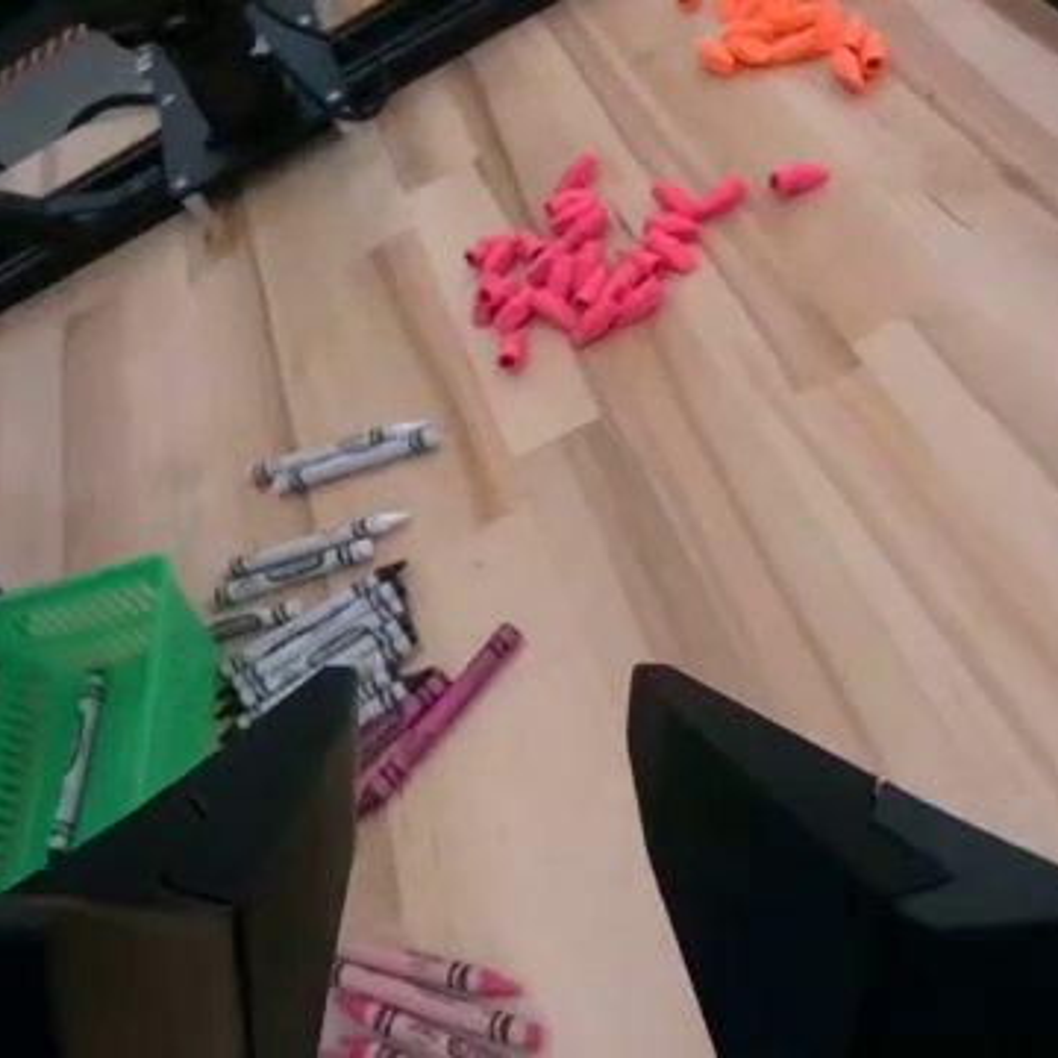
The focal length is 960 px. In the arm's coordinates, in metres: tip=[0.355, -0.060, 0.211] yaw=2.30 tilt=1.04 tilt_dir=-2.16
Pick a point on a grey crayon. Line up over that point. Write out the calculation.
Grey crayon: at (377, 436)
Where the gripper would land: (748, 1015)
Error right in the picture: about -0.114 m
Error up in the picture: about 0.244 m
Picture right, in the arm's axes = (cos(yaw), sin(yaw)) = (cos(2.30), sin(2.30)) = (-0.666, 0.746)
Picture up, in the arm's axes = (-sin(yaw), cos(yaw)) = (-0.746, -0.666)
Move = error right * picture right + error up * picture up = -0.114 * (-0.666, 0.746) + 0.244 * (-0.746, -0.666) = (-0.106, -0.248) m
Goal = tip + move = (0.355, -0.060) + (-0.106, -0.248) = (0.249, -0.308) m
Length of the move = sqrt((-0.106)^2 + (-0.248)^2) = 0.270 m
Lined up before the move (within 0.02 m)? 0.270 >= 0.02, so no
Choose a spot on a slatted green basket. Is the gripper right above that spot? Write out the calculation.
Slatted green basket: at (104, 621)
Where the gripper would land: (748, 1015)
Error right in the picture: about -0.231 m
Error up in the picture: about 0.161 m
Picture right, in the arm's axes = (cos(yaw), sin(yaw)) = (cos(2.30), sin(2.30)) = (-0.666, 0.746)
Picture up, in the arm's axes = (-sin(yaw), cos(yaw)) = (-0.746, -0.666)
Move = error right * picture right + error up * picture up = -0.231 * (-0.666, 0.746) + 0.161 * (-0.746, -0.666) = (0.034, -0.280) m
Goal = tip + move = (0.355, -0.060) + (0.034, -0.280) = (0.389, -0.340) m
Length of the move = sqrt(0.034^2 + (-0.280)^2) = 0.282 m
Lined up (within 0.02 m)? 0.282 >= 0.02, so no
